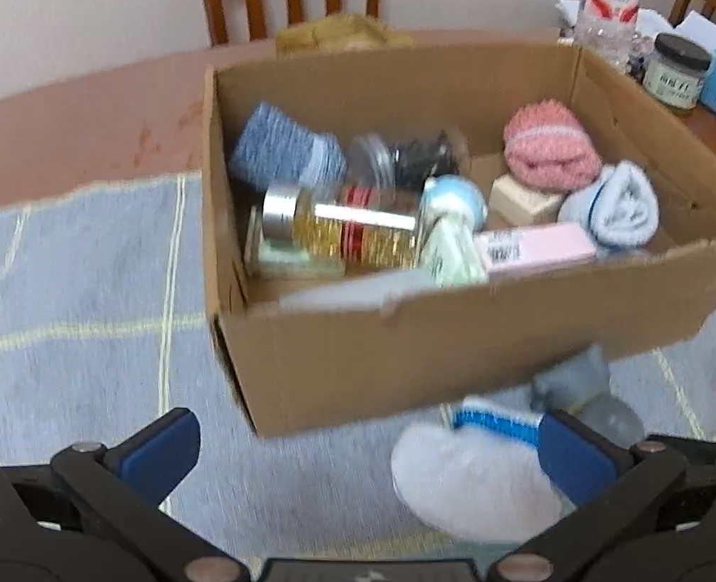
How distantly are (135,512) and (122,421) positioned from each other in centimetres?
21.8

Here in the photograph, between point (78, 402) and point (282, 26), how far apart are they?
98.0 cm

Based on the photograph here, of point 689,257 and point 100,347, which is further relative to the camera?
point 100,347

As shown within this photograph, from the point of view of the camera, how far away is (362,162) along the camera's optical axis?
351 millimetres

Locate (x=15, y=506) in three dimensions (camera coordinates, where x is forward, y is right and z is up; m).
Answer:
(0.070, -0.058, -0.036)

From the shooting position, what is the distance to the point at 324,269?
0.325 meters

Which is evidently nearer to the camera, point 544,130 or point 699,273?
point 699,273

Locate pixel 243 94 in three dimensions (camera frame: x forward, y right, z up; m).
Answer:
(0.336, -0.078, 0.132)

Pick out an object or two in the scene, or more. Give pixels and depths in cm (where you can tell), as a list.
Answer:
- blue band (499, 424)
- blue checked cloth (19, 323): 30.9 cm
- grey plush toy (582, 387): 24.3 cm
- open cardboard box (447, 337): 21.4 cm

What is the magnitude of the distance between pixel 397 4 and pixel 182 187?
914mm

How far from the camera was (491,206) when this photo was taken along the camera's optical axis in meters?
0.378

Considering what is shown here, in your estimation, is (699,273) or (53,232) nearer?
(699,273)

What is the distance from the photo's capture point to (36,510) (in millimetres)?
81

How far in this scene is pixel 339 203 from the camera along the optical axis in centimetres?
29.7

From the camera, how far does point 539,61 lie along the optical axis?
0.362 metres

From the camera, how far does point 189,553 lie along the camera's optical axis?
6.6 centimetres

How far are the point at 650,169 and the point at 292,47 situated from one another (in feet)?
1.146

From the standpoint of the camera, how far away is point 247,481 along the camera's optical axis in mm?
250
